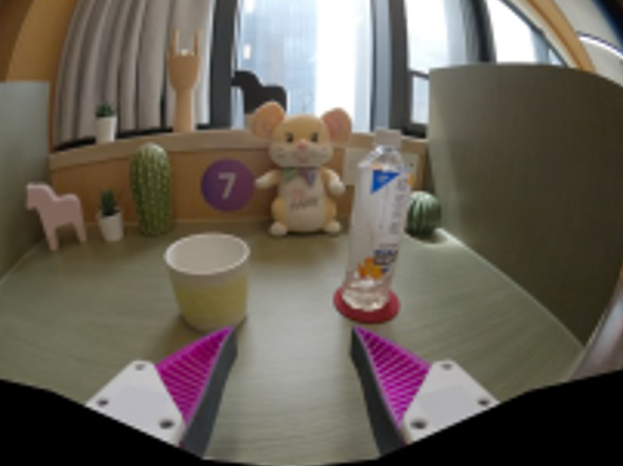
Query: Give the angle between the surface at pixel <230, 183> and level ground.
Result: 89 degrees.
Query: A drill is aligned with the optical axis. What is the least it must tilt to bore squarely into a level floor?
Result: 67 degrees.
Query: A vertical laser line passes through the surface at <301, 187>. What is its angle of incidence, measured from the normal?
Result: 71 degrees.
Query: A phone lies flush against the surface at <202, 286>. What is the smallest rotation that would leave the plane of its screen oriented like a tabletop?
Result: 86 degrees.
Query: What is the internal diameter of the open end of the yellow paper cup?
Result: 87 mm.
